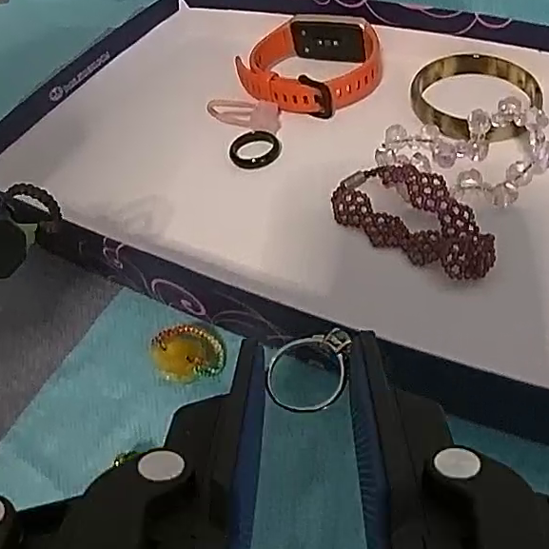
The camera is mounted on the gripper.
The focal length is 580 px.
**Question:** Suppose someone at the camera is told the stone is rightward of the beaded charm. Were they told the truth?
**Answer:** yes

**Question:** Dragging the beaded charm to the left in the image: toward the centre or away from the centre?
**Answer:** away from the centre

